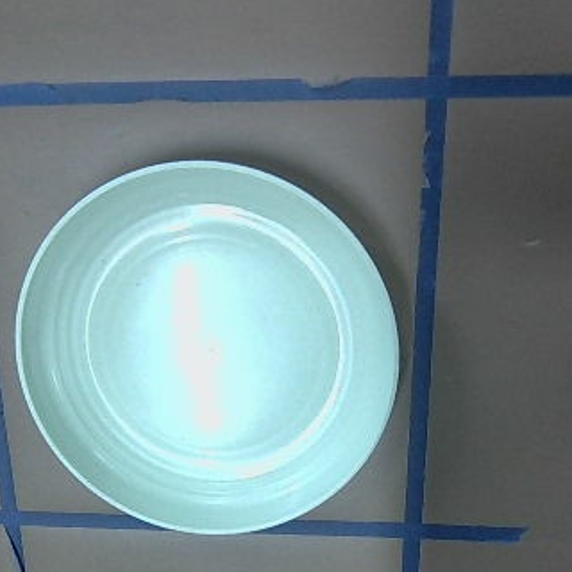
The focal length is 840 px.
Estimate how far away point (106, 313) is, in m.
0.438
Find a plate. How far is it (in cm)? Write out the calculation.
Location: (206, 340)
Edges: (16, 347), (397, 347)
Size in pixels = 397 - 16 = 381 px
Real size ~ 19.5 cm
Depth = focal length * real size / size in pixels = 840 * 19.5 / 381 = 43.0 cm
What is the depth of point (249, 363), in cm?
44.1
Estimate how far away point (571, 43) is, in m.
0.381
